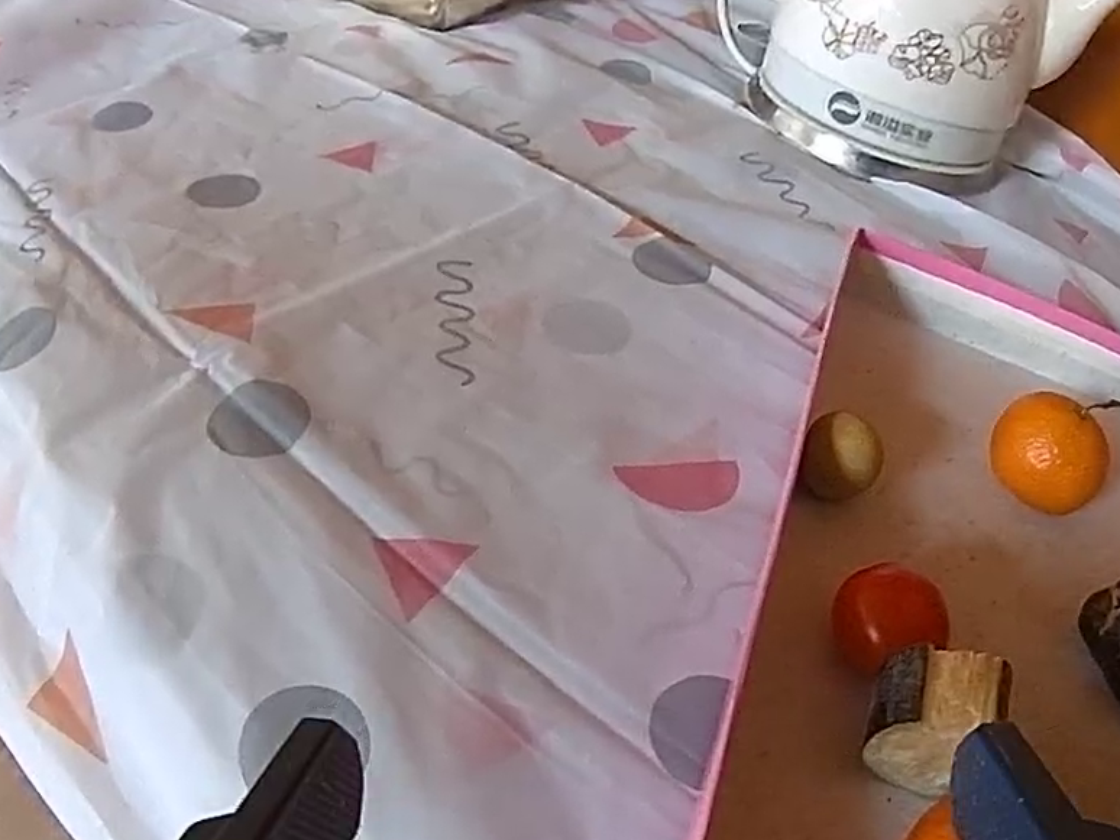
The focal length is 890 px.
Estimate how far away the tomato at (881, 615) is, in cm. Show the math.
Real span ≈ 2.9 cm
Edge pixels: (832, 636), (940, 591)
Span in the image = √((940 - 832)² + (636 - 591)²) = 117 px
Distance from the camera = focal length × real span / span in the image = 890 × 2.9 / 117 = 22.1 cm
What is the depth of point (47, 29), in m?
0.389
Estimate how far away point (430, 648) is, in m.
0.197
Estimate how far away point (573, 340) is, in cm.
28.8
